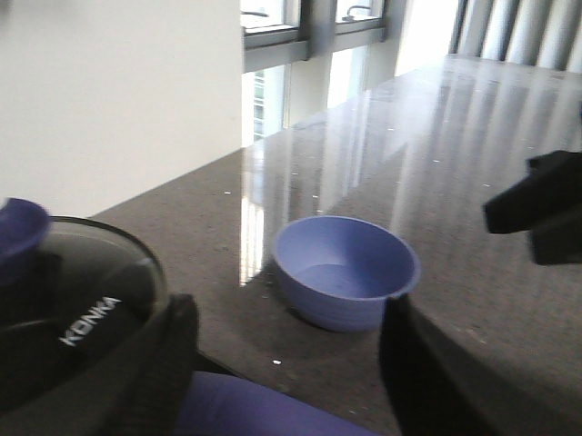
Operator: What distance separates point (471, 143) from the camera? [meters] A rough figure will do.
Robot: The depth is 0.95 meters.
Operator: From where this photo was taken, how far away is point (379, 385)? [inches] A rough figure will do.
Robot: Estimated at 15 inches.
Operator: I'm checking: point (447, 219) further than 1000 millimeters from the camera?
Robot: No.
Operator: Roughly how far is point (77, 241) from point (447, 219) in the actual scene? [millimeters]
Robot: Straight line: 522 millimeters.
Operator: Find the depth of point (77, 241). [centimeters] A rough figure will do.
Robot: Its depth is about 29 centimeters.
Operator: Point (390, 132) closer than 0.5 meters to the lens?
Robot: No.
